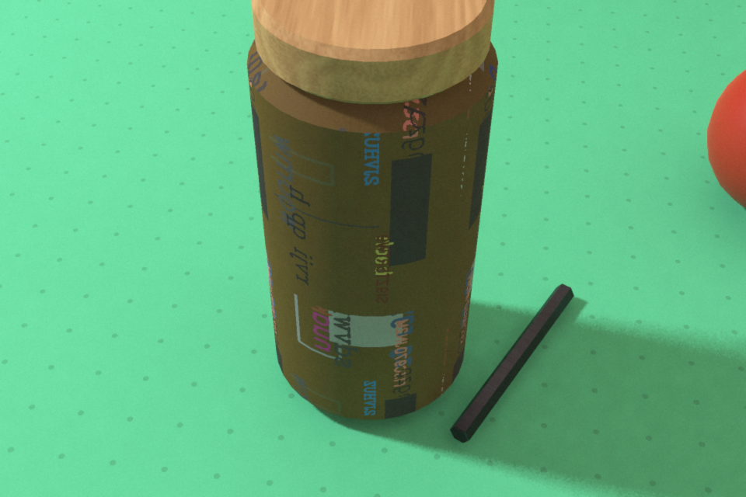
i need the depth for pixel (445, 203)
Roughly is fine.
24 cm
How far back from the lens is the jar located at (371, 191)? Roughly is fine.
23 cm
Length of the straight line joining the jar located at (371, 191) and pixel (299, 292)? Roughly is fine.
5 cm
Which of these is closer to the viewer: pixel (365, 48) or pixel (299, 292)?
Pixel (365, 48)
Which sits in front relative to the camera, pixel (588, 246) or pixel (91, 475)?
Pixel (91, 475)
